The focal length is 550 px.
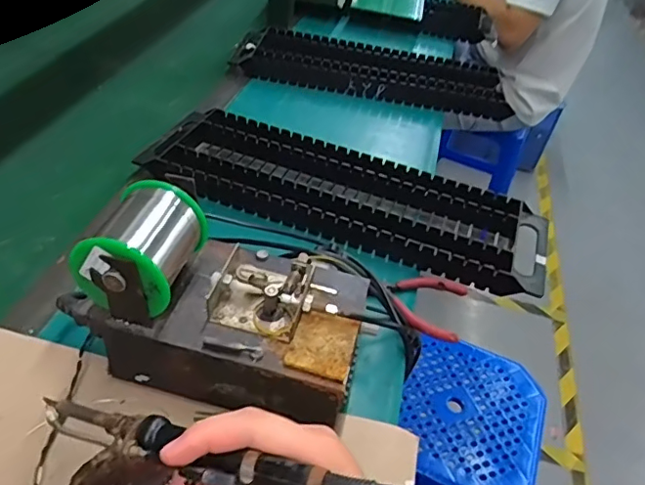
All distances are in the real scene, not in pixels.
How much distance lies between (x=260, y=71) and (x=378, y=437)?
0.614 meters

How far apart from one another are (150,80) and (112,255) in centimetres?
52.1

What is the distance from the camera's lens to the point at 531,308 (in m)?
1.596

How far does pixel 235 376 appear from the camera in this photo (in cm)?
38.7

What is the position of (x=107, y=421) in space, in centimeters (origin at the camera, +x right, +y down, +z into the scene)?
(-12.8, 10.7, 32.6)

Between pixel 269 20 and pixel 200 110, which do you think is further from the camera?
pixel 269 20

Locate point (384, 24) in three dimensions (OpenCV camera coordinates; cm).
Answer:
(12.5, -43.7, 110.2)

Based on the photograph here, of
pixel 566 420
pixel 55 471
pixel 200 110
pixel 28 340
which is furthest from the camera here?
pixel 566 420

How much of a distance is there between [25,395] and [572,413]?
127.7cm

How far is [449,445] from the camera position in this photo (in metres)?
0.779

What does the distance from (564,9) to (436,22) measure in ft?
1.375

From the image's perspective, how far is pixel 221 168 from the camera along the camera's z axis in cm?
61.6

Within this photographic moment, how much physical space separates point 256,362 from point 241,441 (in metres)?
0.091

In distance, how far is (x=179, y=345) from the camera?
38.1 centimetres

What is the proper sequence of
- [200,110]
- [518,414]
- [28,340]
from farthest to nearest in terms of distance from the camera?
[518,414] → [200,110] → [28,340]

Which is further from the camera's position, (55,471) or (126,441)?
(55,471)

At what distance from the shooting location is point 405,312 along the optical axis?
1.651ft

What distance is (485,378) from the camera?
873 mm

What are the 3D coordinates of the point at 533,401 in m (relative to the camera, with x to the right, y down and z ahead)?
(0.323, 0.244, 0.842)

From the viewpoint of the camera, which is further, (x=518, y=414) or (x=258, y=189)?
(x=518, y=414)

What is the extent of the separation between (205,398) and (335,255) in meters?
0.159

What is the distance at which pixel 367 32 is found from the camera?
1076mm

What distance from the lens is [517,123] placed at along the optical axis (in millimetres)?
1499
